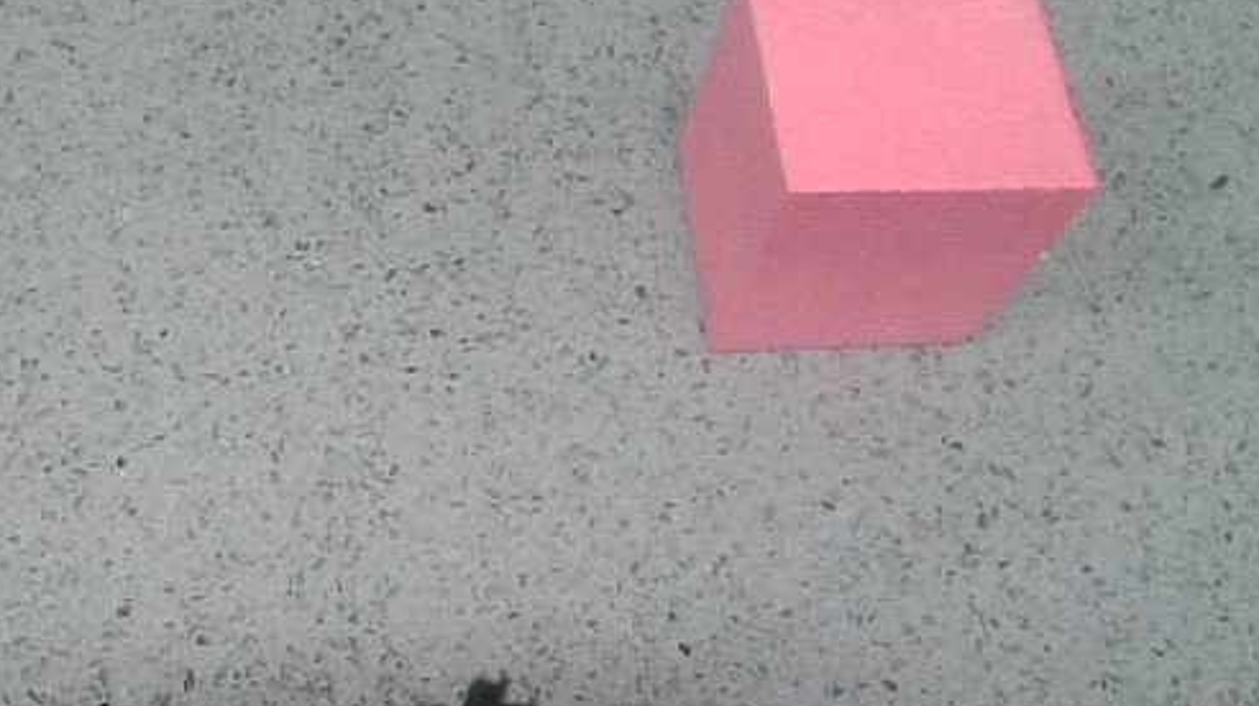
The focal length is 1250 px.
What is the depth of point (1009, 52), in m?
0.24
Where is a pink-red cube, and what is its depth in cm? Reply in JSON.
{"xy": [886, 149], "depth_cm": 23.5}
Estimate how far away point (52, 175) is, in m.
0.29
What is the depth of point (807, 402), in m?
0.28
